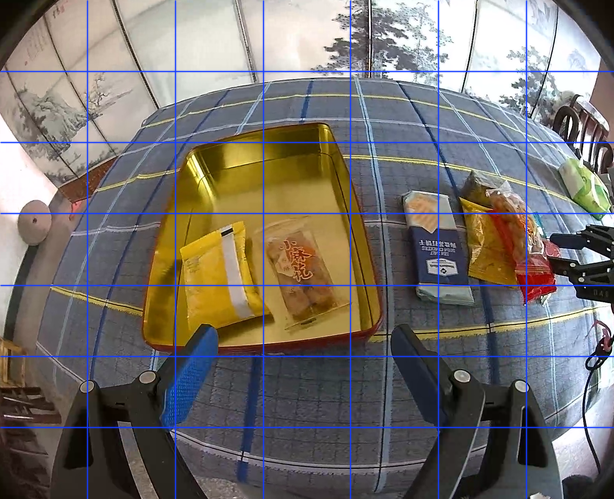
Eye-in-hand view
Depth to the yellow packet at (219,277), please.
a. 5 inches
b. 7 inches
b
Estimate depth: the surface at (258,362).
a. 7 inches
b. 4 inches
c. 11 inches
a
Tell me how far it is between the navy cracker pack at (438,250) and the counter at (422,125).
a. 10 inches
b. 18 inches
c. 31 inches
a
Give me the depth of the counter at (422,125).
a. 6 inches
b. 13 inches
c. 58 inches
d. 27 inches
b
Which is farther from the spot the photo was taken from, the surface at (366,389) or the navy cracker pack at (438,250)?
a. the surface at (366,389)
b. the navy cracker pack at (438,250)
b
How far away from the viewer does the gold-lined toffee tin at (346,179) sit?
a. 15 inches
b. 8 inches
b
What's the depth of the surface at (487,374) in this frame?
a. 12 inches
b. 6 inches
b
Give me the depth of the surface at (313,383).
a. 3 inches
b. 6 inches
b
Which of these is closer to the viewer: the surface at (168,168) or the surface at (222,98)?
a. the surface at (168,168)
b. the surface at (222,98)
a
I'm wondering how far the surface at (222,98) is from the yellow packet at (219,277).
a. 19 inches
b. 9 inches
a
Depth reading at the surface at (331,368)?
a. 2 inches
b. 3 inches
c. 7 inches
c
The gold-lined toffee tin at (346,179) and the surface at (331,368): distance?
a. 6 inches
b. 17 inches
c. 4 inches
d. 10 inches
a
